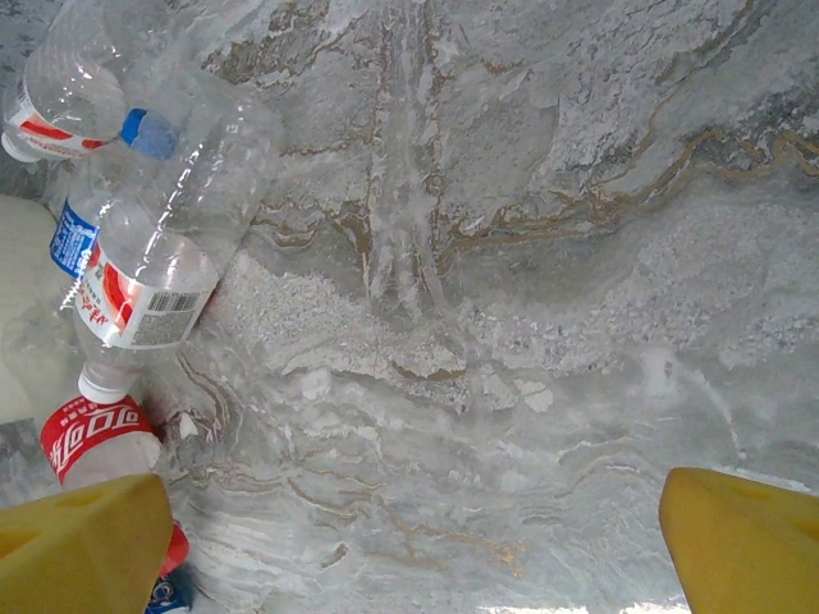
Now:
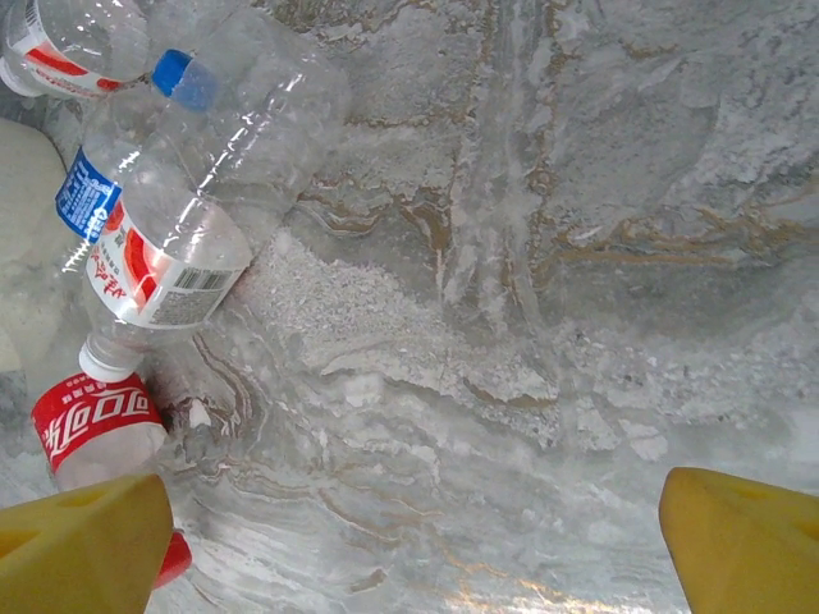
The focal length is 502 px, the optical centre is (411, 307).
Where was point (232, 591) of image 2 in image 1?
[226, 584]
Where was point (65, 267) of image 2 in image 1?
[63, 305]
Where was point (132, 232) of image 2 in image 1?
[108, 265]
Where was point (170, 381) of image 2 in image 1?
[162, 399]
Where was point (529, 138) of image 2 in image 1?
[422, 149]
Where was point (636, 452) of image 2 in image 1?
[530, 406]
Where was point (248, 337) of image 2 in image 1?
[222, 350]
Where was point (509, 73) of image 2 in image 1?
[403, 97]
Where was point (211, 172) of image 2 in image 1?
[166, 208]
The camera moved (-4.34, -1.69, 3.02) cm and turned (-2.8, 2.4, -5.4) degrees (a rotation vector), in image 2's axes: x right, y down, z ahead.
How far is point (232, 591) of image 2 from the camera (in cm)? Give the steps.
Match in image 1: (226, 584)
Lens distortion: small
Without the rotation = (226, 584) rotated by (2.8, -2.4, 5.4) degrees = (183, 538)
Shift in y = 538 - 591 = -53 px
Pixels from centre = 538 - 307 = 231 px
Depth = (focal length * move down - pixels from centre * move ahead) / shift = (502 * (-1.69) - 231 * 3.02) / (-53) = (-848.38 - 697.62) / (-53) = -1546 / (-53) = 29.2 cm
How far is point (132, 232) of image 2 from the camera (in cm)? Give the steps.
Match in image 1: (108, 265)
Lens distortion: small
Without the rotation = (108, 265) rotated by (2.8, -2.4, 5.4) degrees = (83, 208)
Shift in x = 83 - 132 = -49 px
Pixels from centre = 83 - 411 = -328 px
Depth = (focal length * move right - pixels from centre * move ahead) / shift = (502 * (-4.34) - (-328) * 3.02) / (-49) = (-2178.68 - (-990.56)) / (-49) = -1188.12 / (-49) = 24.2 cm
